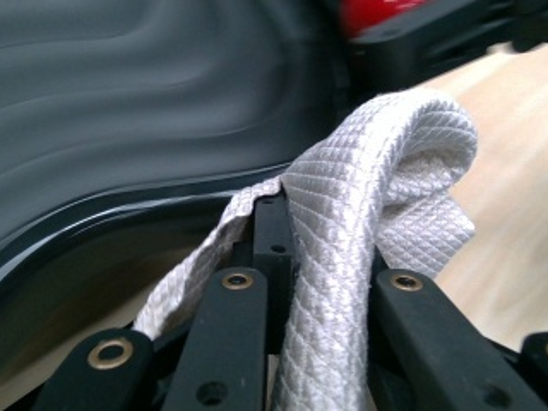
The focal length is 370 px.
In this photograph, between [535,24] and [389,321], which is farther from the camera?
[535,24]

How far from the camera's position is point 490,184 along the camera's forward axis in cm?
27.9

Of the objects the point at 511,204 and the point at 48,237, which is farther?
the point at 511,204

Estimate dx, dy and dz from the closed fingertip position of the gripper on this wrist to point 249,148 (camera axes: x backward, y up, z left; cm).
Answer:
(-2.8, 2.9, 1.7)

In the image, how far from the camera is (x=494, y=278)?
0.760 ft

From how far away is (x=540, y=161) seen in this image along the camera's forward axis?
29.9cm

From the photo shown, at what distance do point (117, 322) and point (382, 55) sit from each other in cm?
17.6

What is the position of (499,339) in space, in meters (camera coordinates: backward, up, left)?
(-0.208, -0.075, -0.126)

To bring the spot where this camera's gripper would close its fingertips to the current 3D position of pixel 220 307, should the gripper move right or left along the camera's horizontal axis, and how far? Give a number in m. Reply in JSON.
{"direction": "left", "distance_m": 0.018}

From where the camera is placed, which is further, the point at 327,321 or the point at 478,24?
the point at 478,24

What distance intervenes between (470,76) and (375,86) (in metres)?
0.294

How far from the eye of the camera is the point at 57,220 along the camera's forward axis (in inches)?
4.20

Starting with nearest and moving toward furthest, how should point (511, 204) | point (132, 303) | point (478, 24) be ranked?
point (478, 24)
point (132, 303)
point (511, 204)

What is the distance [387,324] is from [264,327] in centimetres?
2.4

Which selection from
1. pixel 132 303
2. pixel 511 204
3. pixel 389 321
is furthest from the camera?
pixel 511 204

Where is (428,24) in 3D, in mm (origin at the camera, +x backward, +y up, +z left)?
(-109, 53, -46)

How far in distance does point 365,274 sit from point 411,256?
8.0 centimetres

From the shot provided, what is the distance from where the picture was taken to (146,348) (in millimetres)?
60

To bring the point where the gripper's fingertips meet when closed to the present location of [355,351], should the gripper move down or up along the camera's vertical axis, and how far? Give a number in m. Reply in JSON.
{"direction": "down", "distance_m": 0.019}

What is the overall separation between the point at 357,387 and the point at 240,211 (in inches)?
2.00

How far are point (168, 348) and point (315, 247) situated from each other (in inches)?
1.35

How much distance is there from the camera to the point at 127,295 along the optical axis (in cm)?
20.0

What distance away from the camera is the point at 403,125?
89 mm

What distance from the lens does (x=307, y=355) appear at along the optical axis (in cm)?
6.8

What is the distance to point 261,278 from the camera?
75 mm

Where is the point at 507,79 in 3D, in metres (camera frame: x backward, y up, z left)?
(-0.366, 0.124, -0.230)

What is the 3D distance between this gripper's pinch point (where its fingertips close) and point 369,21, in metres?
0.076
